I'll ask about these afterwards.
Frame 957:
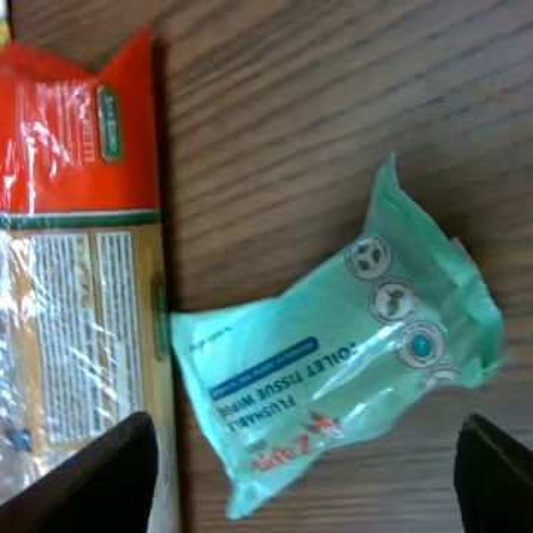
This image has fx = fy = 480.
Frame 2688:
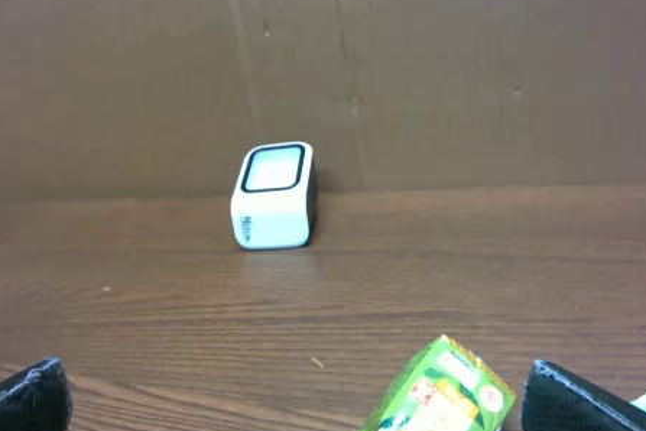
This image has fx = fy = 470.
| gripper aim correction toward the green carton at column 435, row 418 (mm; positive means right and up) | (75, -132) |
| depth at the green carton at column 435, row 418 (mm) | 250 |
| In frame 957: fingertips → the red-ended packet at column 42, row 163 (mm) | 124 |
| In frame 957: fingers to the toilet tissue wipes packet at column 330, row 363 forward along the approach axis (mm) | 51 |
